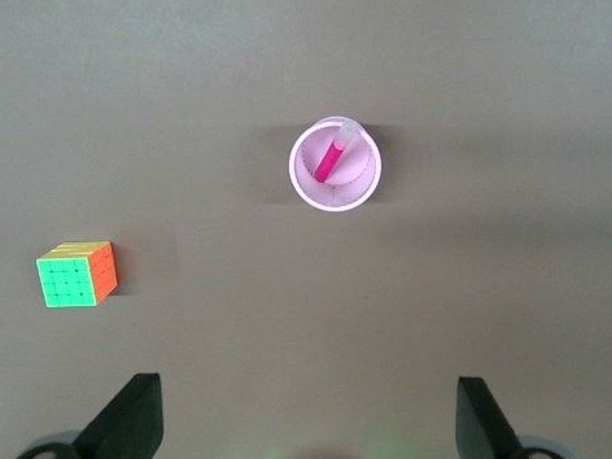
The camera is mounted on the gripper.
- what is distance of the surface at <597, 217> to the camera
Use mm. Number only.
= 584
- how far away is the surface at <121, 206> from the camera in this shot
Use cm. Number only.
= 61.9
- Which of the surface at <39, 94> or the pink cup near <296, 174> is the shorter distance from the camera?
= pink cup near <296, 174>
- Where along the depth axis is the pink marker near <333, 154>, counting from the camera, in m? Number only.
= 0.516
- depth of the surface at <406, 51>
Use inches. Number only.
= 21.4
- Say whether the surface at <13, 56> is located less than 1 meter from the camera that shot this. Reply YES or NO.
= YES
